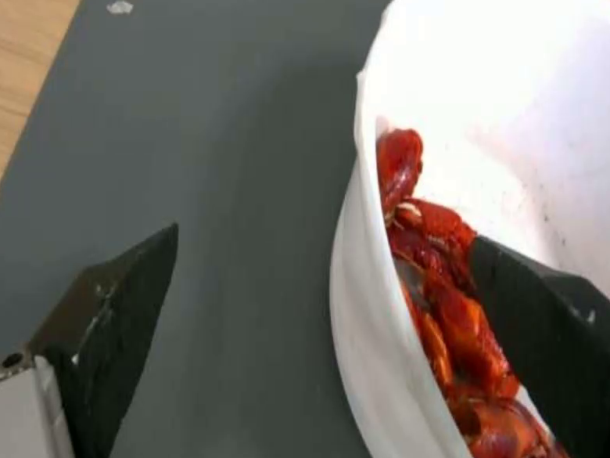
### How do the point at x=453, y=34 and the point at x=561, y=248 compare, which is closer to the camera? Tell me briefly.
the point at x=453, y=34

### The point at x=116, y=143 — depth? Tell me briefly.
Depth: 21.6 centimetres.

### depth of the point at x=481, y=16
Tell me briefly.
The point at x=481, y=16 sits about 20.8 centimetres away.

